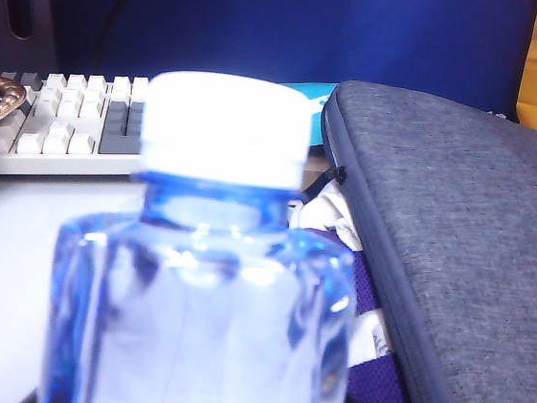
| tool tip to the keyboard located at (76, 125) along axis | 0.295 m |
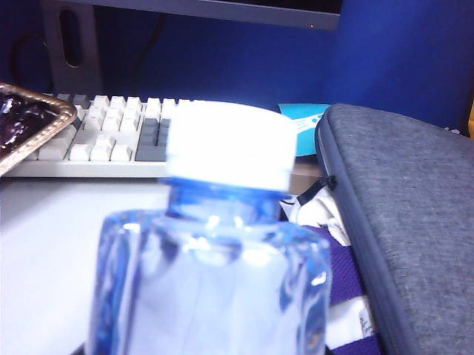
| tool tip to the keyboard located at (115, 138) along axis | 0.284 m |
